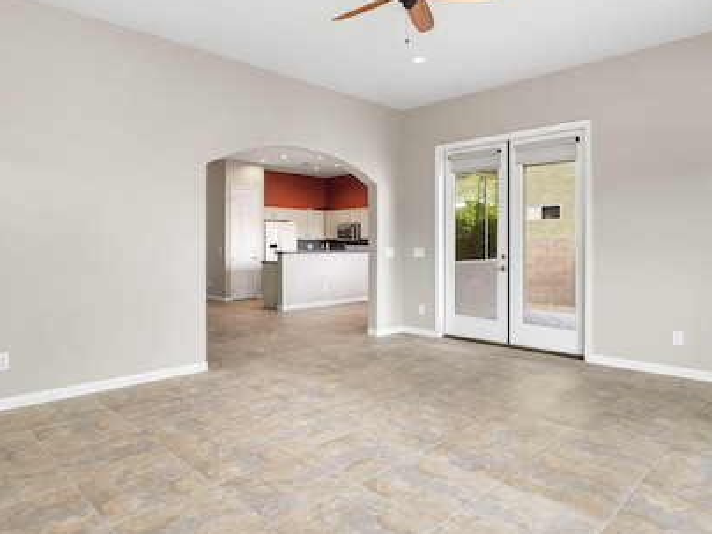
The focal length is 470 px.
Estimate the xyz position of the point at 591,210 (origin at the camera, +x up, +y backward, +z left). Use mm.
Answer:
(595, -4858, -2461)

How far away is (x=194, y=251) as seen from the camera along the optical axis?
461cm

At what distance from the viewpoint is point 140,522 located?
2171mm

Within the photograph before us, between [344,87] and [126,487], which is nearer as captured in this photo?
[126,487]

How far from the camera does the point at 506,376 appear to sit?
452cm

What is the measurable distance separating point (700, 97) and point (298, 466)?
15.1 feet

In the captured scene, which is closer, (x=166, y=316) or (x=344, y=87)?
(x=166, y=316)

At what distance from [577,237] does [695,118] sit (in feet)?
5.00

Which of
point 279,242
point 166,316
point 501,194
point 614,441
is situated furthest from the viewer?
point 279,242

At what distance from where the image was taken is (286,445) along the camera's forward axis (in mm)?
2993

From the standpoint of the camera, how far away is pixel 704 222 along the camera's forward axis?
13.8 ft

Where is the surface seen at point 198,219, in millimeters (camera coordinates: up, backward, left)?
(473, -4616, 1538)

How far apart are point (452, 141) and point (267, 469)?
4.75 meters

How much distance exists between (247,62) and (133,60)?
116 centimetres

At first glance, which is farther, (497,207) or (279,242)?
(279,242)

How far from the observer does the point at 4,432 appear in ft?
10.5

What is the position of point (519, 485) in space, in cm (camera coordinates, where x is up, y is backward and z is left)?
(-112, -247, -84)

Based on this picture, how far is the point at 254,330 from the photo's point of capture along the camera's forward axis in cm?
695

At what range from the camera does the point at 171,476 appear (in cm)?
259

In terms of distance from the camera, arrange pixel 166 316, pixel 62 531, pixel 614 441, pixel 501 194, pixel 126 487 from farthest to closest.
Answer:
pixel 501 194 → pixel 166 316 → pixel 614 441 → pixel 126 487 → pixel 62 531

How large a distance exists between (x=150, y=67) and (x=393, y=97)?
3047 mm

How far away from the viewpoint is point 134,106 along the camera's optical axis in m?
4.17

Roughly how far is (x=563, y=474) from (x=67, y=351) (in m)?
3.73
